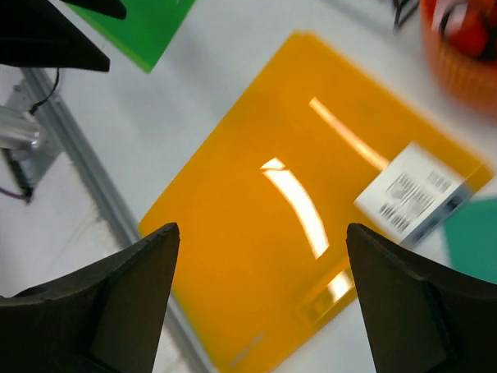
### Tell me whether the green folder at 157,6 needs to go down or up in the image to reach the orange folder at 261,207.
a: down
b: up
a

### Toward which side of the frame must the green folder at 157,6 be moved to get to the orange folder at 261,207? Select left or right.
a: left
b: right
b

### Would going 100 cm forward leave the gripper's fingertips short of the green folder at 157,6?
a: No
b: Yes
a

